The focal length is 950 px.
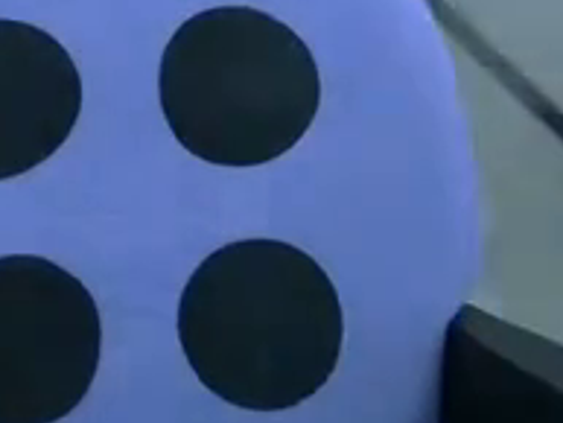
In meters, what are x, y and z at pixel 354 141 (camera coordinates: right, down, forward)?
(0.007, -0.007, 0.105)

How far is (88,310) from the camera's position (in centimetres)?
9.6

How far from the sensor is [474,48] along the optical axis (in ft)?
7.628

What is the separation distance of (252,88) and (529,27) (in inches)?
96.46

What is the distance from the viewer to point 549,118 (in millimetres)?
2224

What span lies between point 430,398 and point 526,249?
1.847m

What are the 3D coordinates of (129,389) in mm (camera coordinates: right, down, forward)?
(-16, 18, 97)

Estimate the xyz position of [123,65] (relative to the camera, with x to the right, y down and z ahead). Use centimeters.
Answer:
(-1.6, -1.5, 9.8)

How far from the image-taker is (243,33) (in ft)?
0.335

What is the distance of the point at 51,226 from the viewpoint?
9.5 centimetres

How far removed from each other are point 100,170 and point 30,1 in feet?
0.063

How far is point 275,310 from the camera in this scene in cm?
10.2

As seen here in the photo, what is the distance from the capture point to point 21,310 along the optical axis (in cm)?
9.4

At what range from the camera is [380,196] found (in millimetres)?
106

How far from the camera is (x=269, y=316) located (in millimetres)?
102
